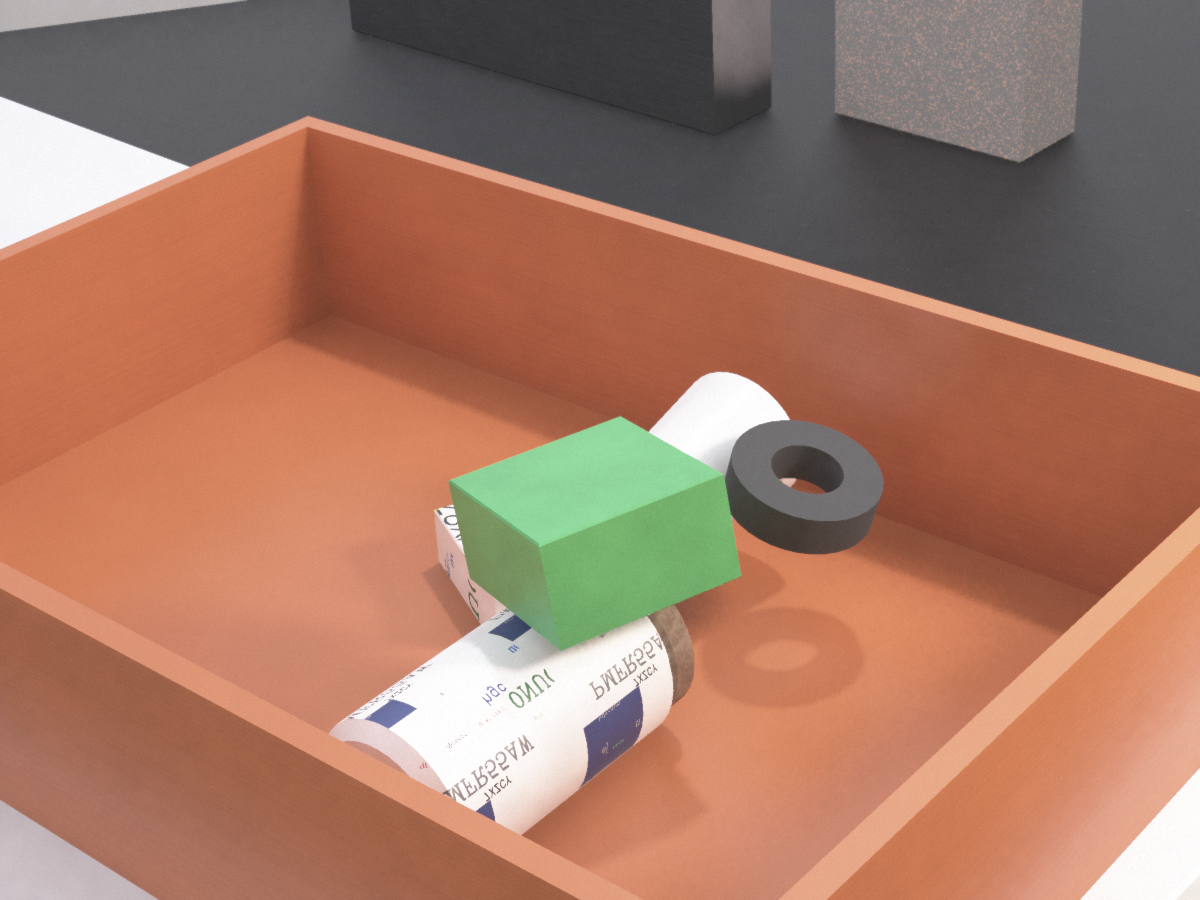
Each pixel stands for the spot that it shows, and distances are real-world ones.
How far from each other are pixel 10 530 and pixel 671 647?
1.248 ft

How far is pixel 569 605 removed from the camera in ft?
2.684

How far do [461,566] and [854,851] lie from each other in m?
0.363

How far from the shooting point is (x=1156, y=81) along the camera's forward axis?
3.465 m

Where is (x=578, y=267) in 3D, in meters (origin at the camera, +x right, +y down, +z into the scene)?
(-0.011, -0.093, 1.111)

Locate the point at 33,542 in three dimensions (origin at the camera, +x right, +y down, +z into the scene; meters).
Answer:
(-0.278, 0.045, 1.065)

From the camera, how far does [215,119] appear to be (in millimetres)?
3528

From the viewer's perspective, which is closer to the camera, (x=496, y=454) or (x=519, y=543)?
(x=519, y=543)

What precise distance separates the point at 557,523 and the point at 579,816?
12.7 centimetres

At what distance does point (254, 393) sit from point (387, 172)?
0.141 meters

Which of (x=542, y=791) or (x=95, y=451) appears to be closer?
(x=542, y=791)

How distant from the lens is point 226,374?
1207 mm

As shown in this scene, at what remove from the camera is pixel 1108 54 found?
140.94 inches

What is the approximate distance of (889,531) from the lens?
1.034 metres

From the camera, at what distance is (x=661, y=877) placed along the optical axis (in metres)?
0.831

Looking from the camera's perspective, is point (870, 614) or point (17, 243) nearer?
point (870, 614)

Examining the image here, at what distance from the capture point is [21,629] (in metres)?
0.818
